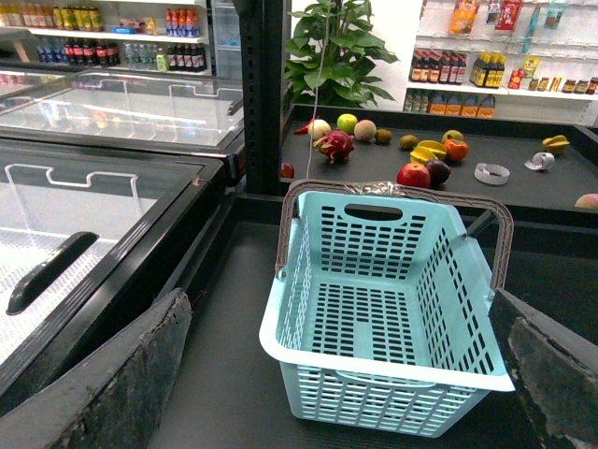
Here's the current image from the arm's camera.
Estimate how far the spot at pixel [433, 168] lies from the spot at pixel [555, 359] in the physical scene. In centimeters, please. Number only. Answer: 115.0
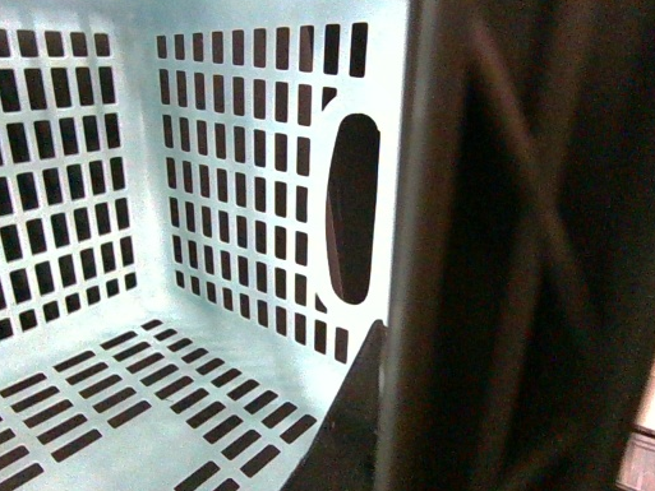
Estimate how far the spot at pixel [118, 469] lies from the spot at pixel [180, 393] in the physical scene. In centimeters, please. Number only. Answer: 5.6
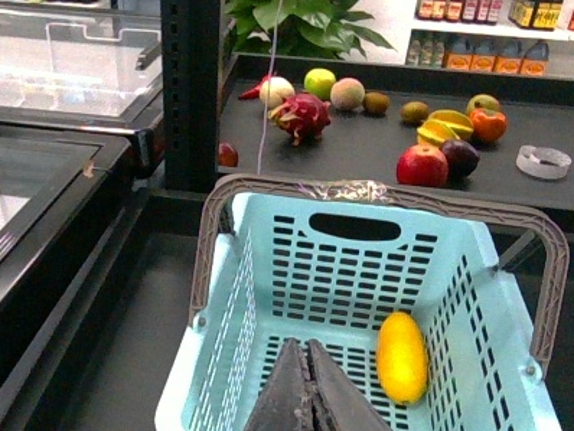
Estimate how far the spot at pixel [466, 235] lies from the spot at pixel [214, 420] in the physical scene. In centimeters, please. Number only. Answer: 36.1
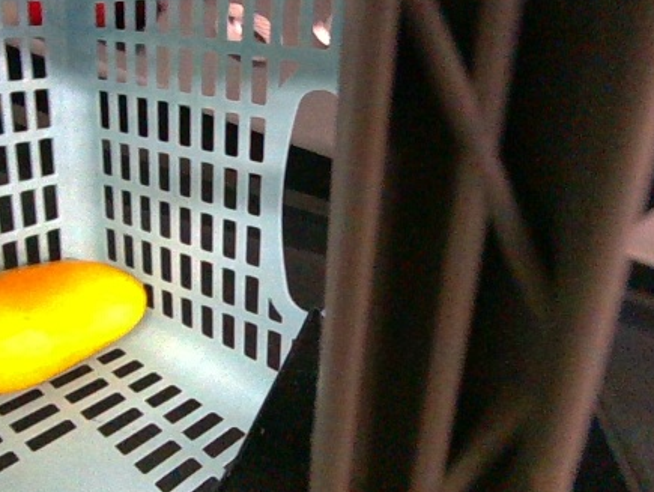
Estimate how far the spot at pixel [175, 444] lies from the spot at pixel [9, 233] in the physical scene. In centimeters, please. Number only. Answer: 14.4
